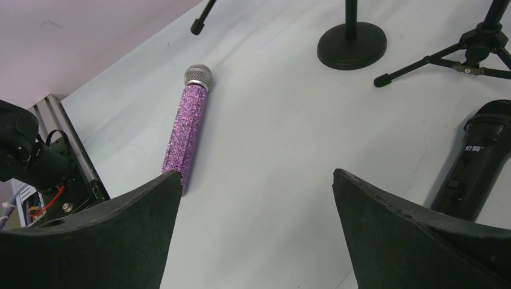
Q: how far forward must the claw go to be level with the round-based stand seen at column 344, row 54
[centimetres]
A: It's 29.4 cm.
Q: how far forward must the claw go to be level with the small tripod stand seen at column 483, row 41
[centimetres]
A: It's 19.5 cm.
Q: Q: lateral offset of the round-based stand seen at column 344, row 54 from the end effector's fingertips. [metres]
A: 0.140 m right, more or less.
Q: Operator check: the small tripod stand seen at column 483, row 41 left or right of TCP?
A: I'd say right.
